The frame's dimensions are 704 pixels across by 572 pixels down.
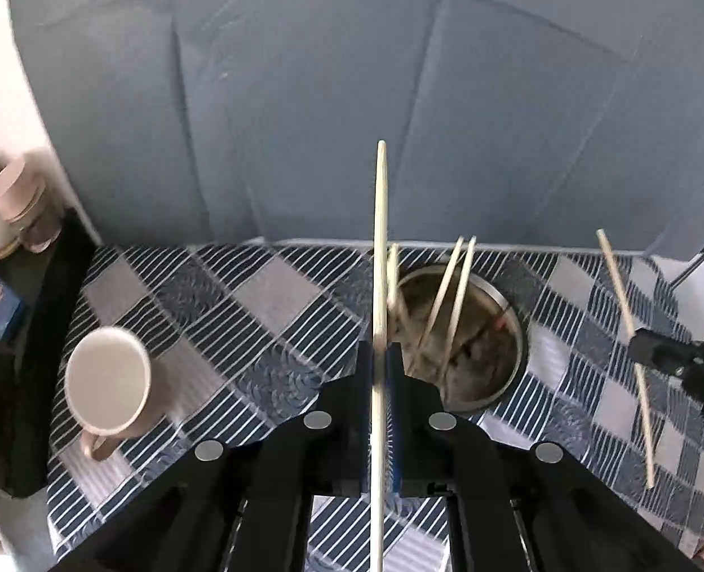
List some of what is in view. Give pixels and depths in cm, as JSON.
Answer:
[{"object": "holder", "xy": [512, 328], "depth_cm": 21.9}]

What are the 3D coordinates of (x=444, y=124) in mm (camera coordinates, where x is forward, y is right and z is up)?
(282, 82, 145)

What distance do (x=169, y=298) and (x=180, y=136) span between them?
185 mm

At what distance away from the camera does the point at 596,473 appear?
30.1cm

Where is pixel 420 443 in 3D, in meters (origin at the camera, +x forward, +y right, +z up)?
(0.074, 0.015, -0.037)

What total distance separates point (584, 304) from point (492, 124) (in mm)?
320

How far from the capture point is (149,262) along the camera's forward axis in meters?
0.38

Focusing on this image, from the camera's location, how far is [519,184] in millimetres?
350

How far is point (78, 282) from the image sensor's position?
34.5 centimetres

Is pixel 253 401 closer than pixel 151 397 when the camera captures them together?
No

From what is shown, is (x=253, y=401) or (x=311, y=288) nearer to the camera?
(x=253, y=401)

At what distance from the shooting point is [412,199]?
369 millimetres

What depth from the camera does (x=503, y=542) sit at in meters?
0.04

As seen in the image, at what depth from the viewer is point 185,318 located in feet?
1.17

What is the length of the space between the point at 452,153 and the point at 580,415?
0.35 metres

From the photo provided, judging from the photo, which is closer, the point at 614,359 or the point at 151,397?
the point at 151,397

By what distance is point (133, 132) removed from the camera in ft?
0.85

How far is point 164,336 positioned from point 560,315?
1.636ft
